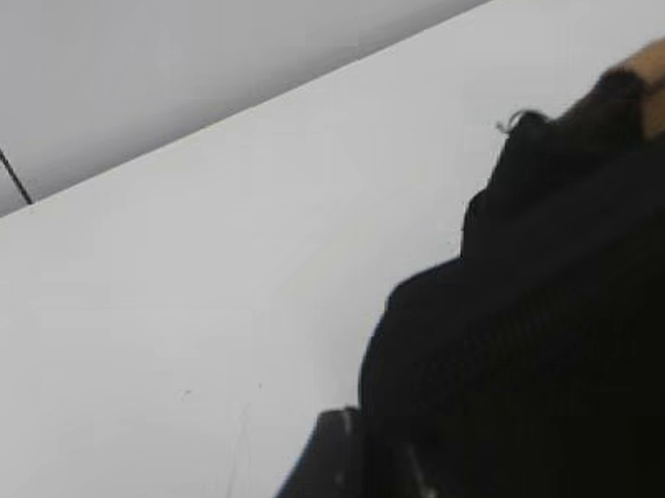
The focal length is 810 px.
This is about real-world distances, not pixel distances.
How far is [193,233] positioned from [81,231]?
68 mm

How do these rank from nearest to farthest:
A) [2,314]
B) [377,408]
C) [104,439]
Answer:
[377,408] → [104,439] → [2,314]

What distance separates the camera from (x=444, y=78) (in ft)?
1.687

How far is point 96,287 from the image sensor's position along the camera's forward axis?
0.436 m

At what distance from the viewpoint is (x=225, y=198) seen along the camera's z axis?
46.8 cm

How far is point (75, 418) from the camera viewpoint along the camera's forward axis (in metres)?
0.380

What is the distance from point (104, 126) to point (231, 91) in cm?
8.5

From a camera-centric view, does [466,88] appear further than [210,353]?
Yes

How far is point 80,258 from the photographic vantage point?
17.87 inches

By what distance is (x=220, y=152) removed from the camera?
1.630 ft

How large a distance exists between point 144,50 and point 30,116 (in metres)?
0.076

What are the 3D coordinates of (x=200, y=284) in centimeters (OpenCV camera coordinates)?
(-6.9, 1.9, 42.5)

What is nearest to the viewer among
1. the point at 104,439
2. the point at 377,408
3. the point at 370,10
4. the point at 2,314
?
the point at 377,408

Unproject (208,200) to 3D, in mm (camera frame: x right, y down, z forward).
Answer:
(-71, -28, 469)

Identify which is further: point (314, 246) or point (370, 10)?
point (370, 10)

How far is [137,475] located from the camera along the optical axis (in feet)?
1.162

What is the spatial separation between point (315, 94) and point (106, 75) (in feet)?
0.419

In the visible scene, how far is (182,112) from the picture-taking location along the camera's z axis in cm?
52.8

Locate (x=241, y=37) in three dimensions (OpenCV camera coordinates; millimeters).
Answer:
(-57, -134, 517)

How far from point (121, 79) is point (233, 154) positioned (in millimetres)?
80

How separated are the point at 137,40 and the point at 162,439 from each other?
24.3 centimetres

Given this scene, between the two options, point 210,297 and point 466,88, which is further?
point 466,88

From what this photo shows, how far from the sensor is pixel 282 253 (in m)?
0.430
